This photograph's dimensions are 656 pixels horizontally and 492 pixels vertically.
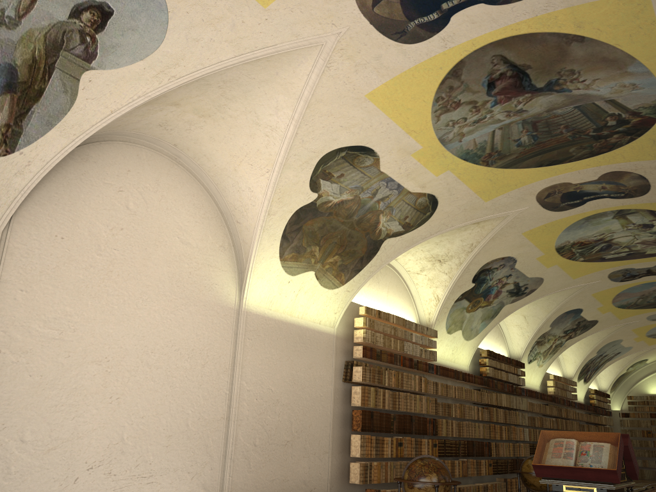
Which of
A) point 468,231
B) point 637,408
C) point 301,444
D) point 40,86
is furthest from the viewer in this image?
point 637,408

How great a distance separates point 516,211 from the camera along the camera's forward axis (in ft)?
46.8

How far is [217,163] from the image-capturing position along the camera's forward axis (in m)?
10.6

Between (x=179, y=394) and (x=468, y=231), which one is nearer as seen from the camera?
(x=179, y=394)

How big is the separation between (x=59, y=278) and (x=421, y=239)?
28.0 ft

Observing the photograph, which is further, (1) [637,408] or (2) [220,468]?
(1) [637,408]

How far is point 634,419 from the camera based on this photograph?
3547 centimetres

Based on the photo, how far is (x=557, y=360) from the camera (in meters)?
28.9

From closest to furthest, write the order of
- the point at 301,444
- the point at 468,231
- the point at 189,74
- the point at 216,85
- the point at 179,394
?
1. the point at 189,74
2. the point at 216,85
3. the point at 179,394
4. the point at 301,444
5. the point at 468,231

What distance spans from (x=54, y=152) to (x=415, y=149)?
6438 mm

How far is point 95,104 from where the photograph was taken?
7913 mm

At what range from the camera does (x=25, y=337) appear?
7.92m

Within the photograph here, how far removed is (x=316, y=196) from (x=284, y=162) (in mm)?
1256

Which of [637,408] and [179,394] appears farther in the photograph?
[637,408]

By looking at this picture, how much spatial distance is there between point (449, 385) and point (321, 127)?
10.1 meters

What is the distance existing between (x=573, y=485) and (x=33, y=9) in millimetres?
10035

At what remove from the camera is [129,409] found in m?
9.07

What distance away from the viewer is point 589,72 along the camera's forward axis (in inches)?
356

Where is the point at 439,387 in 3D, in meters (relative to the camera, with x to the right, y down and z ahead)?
(3.23, 3.79, 16.48)

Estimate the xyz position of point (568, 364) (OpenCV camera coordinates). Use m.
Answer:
(12.35, 5.52, 29.17)

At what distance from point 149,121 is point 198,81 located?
1.43 m

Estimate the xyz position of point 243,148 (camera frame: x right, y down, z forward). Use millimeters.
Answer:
(-1521, -1969, 10257)

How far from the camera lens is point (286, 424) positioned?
11.8 meters
